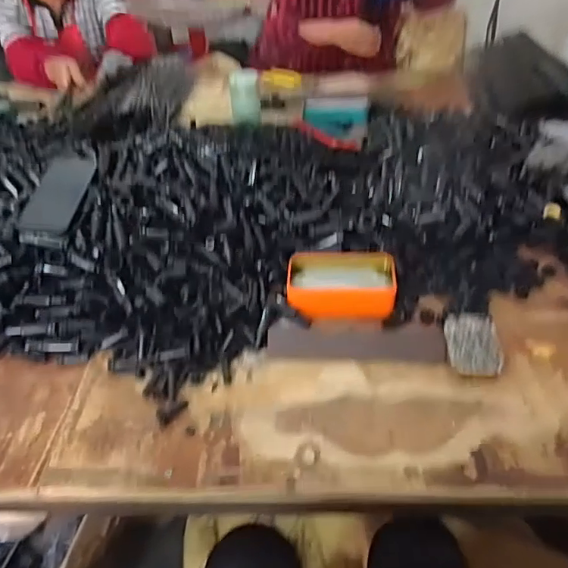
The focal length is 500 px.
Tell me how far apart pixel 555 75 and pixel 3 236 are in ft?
3.65

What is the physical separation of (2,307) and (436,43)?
1.73 m

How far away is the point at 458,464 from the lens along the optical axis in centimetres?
50.9

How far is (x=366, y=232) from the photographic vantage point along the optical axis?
70.5 cm

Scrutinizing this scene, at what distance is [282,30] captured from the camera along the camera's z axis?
4.292 ft

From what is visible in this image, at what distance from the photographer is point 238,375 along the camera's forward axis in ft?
1.98

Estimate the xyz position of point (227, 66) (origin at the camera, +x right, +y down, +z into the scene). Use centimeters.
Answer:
(-24.3, -93.6, 215.4)

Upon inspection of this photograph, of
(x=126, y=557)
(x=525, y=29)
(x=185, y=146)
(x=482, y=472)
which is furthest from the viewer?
(x=525, y=29)

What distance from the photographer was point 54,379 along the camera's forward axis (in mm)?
614

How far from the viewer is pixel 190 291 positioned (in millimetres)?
654

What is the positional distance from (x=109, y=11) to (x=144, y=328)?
4.012ft

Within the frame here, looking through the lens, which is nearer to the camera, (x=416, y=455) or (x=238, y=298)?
(x=416, y=455)

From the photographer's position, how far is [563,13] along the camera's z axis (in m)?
1.13

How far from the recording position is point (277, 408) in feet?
1.87

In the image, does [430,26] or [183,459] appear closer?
[183,459]

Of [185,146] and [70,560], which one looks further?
[70,560]

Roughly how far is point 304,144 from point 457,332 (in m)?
0.49

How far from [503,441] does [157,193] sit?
55.6cm

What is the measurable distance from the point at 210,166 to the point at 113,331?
311 millimetres

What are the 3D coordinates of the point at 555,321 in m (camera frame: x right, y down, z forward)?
(0.343, 0.047, 0.633)

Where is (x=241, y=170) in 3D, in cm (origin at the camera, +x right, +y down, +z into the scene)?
(-6.9, -18.1, 80.2)

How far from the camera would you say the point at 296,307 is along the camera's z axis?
66.9 cm

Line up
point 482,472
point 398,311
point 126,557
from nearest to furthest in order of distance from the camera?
point 482,472 → point 398,311 → point 126,557
